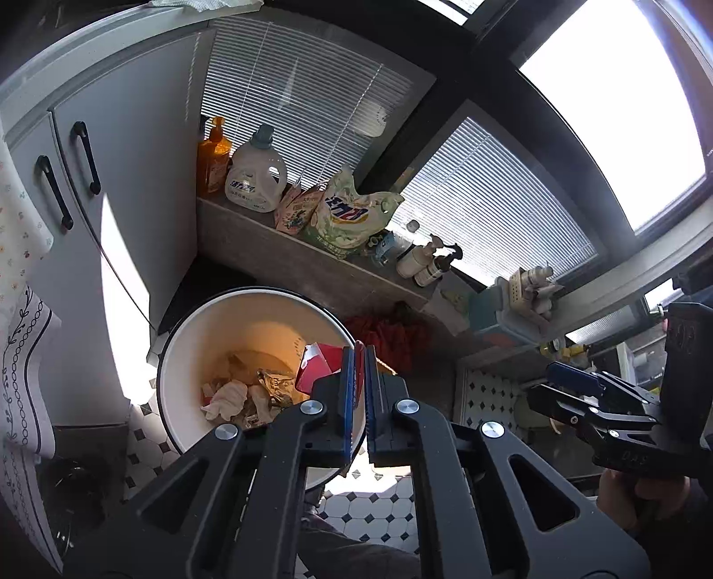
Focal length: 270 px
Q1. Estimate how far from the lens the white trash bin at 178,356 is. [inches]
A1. Approximately 9.8 in.

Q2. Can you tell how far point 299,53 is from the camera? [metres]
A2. Approximately 0.416 m.

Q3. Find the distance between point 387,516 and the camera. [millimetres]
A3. Approximately 813 mm.

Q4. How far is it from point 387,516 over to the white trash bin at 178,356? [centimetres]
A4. Approximately 107.8 cm.

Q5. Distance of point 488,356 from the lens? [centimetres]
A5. Approximately 108.5 cm.

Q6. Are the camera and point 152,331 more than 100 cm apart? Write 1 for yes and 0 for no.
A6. 0

